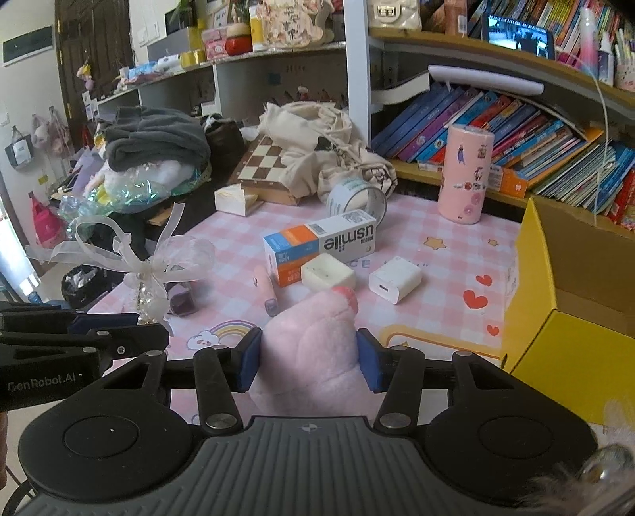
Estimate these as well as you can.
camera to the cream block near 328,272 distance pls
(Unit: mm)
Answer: 345 mm
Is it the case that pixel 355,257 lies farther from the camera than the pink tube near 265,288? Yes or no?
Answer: yes
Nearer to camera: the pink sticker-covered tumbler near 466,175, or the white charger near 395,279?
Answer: the white charger
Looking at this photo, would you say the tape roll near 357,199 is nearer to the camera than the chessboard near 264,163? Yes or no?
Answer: yes
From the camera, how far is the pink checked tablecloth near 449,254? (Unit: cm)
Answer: 41 cm
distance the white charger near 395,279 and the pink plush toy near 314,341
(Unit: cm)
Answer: 23 cm
